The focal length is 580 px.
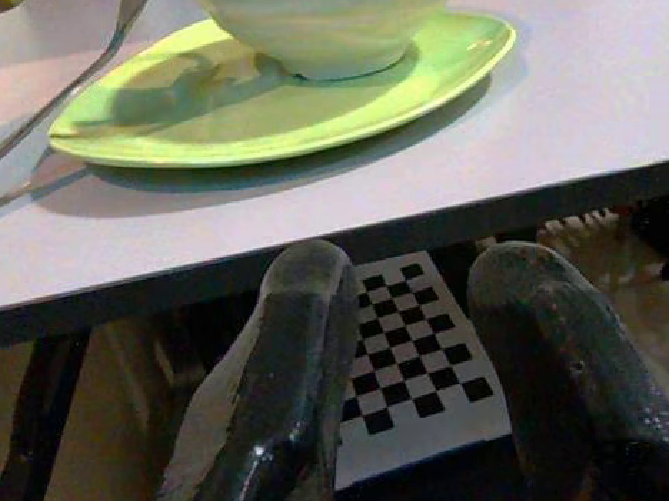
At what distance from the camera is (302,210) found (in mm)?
204

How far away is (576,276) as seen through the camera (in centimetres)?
8.1

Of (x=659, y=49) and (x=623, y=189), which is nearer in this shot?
(x=623, y=189)

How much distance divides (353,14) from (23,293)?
0.542ft

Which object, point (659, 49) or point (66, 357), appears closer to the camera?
point (659, 49)

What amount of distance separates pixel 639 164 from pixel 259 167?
142 mm

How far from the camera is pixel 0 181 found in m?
0.262

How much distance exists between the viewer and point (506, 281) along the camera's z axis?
0.277ft

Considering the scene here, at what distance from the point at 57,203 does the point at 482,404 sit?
1.686 ft

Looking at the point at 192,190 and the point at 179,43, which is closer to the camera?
the point at 192,190

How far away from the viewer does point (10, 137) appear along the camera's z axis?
28.3 centimetres

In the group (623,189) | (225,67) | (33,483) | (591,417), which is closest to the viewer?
(591,417)

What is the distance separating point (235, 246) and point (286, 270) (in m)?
0.106

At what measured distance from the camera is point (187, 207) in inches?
8.56

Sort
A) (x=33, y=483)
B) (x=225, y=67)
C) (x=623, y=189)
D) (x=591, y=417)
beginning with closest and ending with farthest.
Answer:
(x=591, y=417) < (x=623, y=189) < (x=225, y=67) < (x=33, y=483)

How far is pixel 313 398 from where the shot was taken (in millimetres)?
64

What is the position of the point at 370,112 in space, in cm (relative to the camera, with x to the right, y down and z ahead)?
(1.5, -6.0, 24.7)

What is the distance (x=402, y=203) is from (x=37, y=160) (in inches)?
7.06

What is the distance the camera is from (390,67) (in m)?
0.289

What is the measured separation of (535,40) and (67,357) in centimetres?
44.3

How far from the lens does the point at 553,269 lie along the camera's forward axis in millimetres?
82

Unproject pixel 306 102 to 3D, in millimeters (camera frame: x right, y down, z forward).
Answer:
(-14, -70, 273)

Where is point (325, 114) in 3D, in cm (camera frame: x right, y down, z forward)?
(-0.4, -6.0, 25.6)
